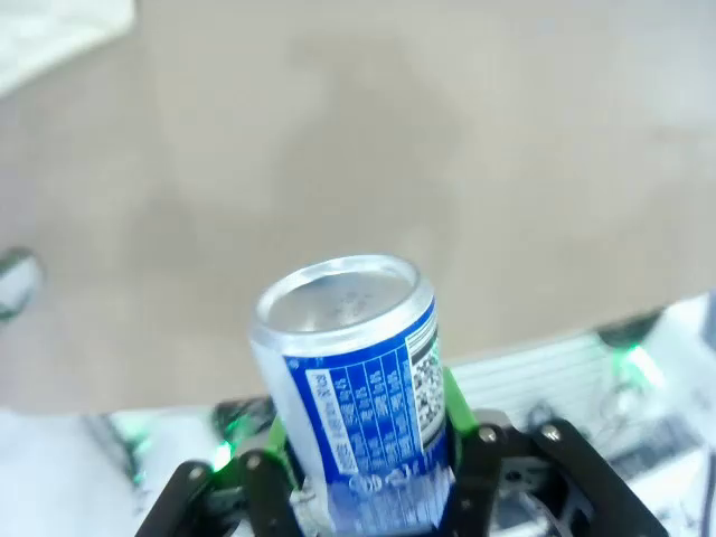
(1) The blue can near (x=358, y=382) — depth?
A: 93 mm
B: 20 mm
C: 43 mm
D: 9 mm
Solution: A
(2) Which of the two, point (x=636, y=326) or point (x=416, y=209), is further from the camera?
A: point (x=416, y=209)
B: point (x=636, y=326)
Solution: B
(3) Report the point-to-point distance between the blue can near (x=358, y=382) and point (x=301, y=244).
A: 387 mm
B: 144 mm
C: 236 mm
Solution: C
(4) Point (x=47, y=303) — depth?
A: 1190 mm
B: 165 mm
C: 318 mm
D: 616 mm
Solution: C
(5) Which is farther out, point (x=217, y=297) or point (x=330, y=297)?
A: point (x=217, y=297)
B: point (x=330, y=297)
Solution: A
